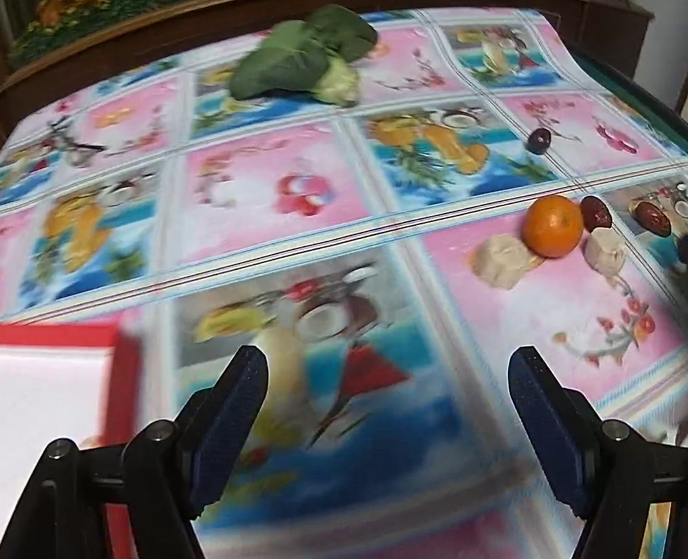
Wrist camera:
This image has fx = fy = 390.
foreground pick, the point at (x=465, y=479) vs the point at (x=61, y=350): the point at (x=465, y=479)
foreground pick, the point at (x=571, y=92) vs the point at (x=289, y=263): the point at (x=289, y=263)
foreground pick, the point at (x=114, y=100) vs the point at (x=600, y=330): the point at (x=600, y=330)
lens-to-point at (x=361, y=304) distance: 19.0 centimeters
